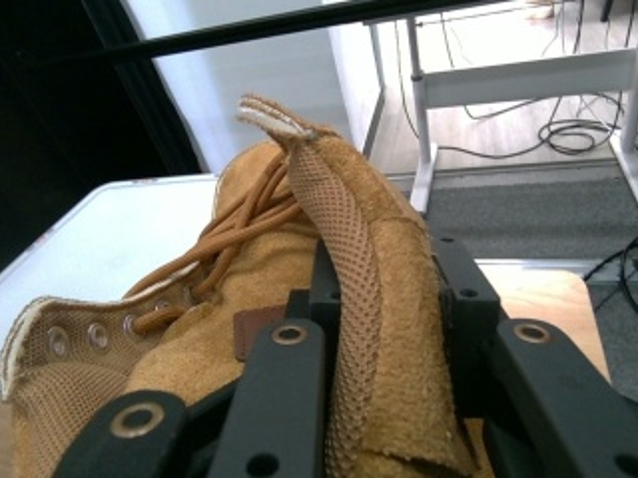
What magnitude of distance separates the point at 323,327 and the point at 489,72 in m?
1.669

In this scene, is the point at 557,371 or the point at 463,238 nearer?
the point at 557,371

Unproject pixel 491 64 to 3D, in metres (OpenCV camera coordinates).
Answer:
(0.614, -0.621, 1.496)

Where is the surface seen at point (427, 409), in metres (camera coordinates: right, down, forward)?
(0.017, 0.027, 0.067)

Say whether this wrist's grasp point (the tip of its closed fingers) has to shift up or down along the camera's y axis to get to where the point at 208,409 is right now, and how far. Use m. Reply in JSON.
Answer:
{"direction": "down", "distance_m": 0.020}

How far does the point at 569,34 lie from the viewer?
2.419m

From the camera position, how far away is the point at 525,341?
6.8 centimetres

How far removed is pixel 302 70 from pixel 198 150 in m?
0.617

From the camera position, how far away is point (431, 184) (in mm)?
1702

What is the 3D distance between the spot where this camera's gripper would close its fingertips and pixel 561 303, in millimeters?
400

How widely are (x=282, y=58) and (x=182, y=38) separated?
580 millimetres

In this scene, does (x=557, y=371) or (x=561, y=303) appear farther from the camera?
(x=561, y=303)

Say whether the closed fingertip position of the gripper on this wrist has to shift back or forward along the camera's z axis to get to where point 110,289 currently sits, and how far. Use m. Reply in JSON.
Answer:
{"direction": "forward", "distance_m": 0.245}

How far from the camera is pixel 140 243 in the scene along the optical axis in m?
0.398

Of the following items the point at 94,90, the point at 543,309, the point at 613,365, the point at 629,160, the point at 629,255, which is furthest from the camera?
the point at 629,160

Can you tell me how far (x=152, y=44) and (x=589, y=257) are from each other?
1352 millimetres

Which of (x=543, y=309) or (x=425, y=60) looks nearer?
(x=543, y=309)

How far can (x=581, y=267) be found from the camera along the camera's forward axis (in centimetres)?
121.8

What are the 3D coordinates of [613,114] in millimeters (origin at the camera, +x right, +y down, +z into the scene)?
(1258, -534, 1760)

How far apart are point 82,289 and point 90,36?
1.132 meters

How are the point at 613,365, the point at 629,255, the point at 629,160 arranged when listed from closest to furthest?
the point at 613,365, the point at 629,255, the point at 629,160

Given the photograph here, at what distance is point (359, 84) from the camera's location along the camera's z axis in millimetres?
1890

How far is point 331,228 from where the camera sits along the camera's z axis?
91mm

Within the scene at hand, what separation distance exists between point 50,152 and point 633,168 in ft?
6.314

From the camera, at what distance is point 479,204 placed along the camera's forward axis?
1545mm

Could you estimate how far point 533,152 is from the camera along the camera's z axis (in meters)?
1.696

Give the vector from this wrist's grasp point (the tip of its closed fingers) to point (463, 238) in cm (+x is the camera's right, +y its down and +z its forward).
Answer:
(47.3, -1.0, 132.4)
